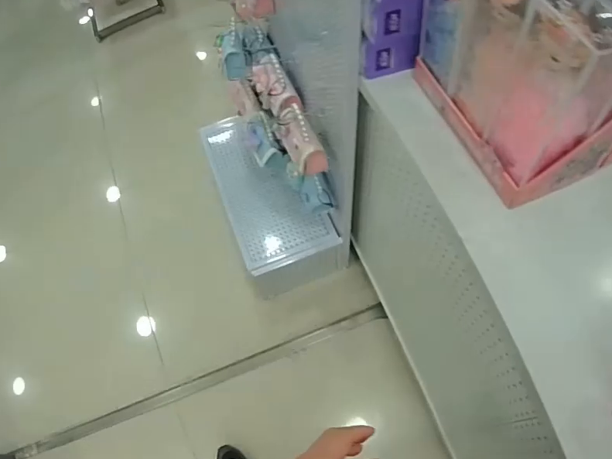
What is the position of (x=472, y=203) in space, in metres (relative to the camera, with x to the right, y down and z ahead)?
(0.244, -0.044, 0.670)

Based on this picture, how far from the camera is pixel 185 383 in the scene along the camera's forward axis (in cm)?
148.6

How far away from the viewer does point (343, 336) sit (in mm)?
1440

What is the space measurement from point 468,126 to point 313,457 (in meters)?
0.522

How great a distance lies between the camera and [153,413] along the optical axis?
4.705ft

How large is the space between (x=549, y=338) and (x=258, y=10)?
97.2 centimetres

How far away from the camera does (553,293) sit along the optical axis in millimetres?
605

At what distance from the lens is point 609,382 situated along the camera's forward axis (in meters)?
0.544

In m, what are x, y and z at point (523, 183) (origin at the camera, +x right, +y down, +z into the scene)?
(0.304, -0.075, 0.621)

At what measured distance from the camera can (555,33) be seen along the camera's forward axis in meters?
0.424

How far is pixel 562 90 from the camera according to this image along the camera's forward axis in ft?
1.528

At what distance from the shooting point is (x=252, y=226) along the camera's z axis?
1455mm

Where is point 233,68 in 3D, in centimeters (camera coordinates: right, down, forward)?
(-19.9, -45.3, 125.8)

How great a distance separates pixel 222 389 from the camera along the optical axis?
4.688ft
